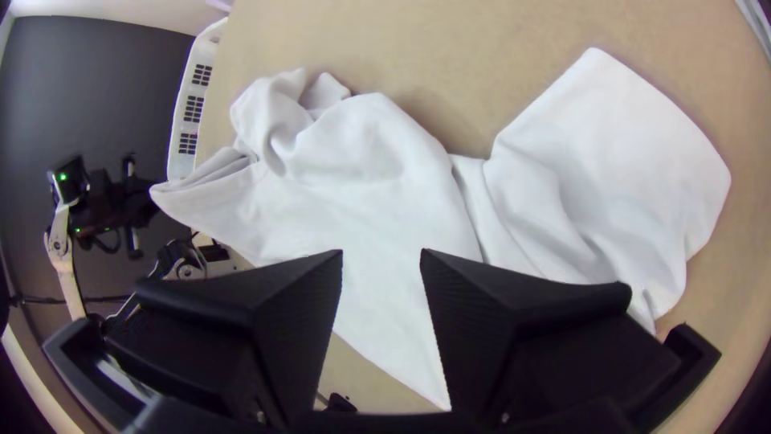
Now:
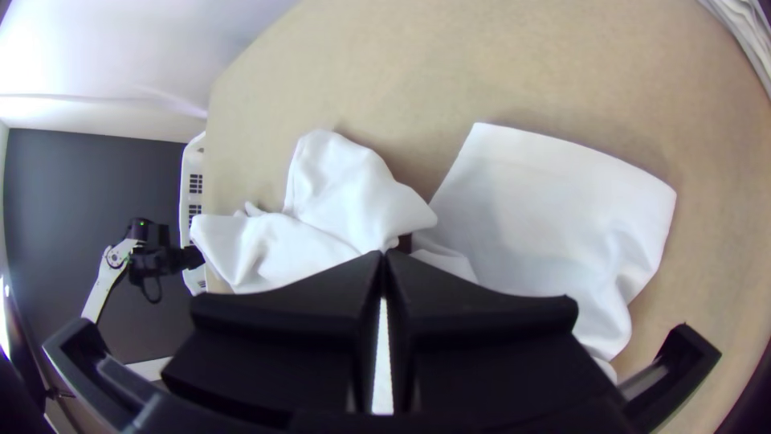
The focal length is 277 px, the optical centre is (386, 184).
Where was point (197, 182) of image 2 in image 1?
[202, 74]
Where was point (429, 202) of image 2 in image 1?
[519, 111]
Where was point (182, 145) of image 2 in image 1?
[193, 37]
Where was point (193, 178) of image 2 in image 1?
[198, 68]
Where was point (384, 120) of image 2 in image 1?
[479, 20]
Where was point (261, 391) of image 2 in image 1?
on the gripper
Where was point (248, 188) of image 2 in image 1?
[275, 71]
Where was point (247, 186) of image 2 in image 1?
[274, 69]
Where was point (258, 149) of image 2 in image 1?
[298, 30]
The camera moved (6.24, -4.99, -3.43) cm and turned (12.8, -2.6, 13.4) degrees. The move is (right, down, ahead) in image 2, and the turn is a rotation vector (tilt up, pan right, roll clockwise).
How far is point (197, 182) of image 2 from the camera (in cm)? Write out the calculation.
In image 1: (202, 74)
Lens distortion: too large to triangulate
Depth ≈ 95.4 cm
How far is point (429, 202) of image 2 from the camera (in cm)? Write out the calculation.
In image 1: (519, 111)
Lens distortion: too large to triangulate
Depth ≈ 22.5 cm
